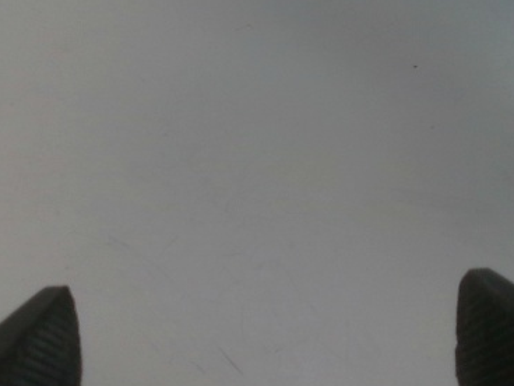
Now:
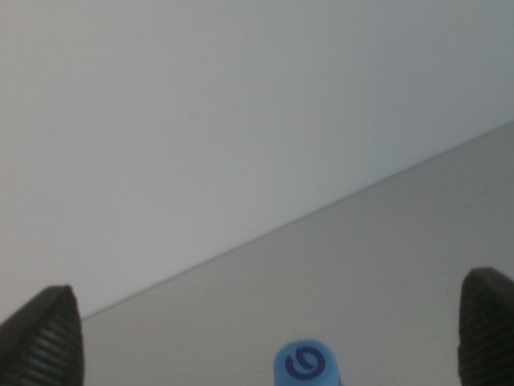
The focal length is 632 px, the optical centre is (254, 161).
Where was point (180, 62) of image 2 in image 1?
out of view
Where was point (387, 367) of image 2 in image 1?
[243, 7]
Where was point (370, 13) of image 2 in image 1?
out of view
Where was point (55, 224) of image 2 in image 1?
out of view
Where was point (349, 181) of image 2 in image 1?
out of view
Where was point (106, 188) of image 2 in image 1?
out of view
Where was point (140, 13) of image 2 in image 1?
out of view
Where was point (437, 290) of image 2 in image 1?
out of view
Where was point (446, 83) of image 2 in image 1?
out of view
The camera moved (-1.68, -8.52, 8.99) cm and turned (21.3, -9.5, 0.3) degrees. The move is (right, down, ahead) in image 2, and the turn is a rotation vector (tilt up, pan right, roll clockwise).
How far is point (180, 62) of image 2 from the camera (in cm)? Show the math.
Same point in image 1: out of view, so can't triangulate
Depth by eye: about 52.8 cm
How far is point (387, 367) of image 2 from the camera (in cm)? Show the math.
Same point in image 1: (243, 7)
Lens distortion: small
Corrected for the turn = (243, 7) rotated by (-21.3, 9.5, -0.3) degrees = (349, 245)
Disparity in y = 245 - 367 = -122 px
Pixels from centre = 245 - 161 = 84 px
Depth = (focal length * move down - pixels from centre * move ahead) / disparity = (632 * (-8.52) - 84 * 8.99) / (-122) = (-5384.64 - 755.16) / (-122) = -6139.8 / (-122) = 50.3 cm
